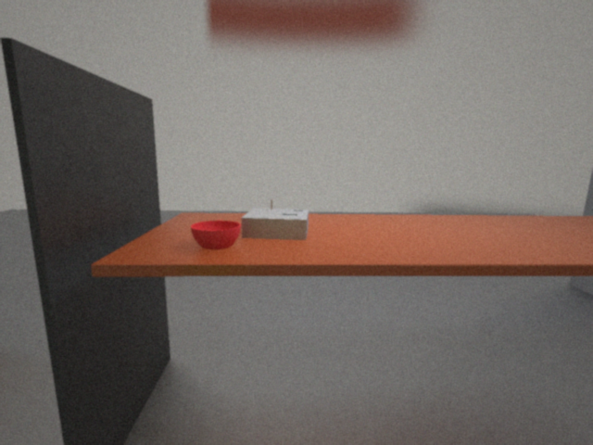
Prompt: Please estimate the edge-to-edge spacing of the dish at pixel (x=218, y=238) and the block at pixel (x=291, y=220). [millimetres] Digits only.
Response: 36

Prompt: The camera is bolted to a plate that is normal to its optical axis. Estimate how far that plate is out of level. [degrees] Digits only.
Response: 78

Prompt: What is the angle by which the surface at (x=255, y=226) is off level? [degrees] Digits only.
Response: 90

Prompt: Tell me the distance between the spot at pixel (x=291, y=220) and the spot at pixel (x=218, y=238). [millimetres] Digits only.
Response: 232

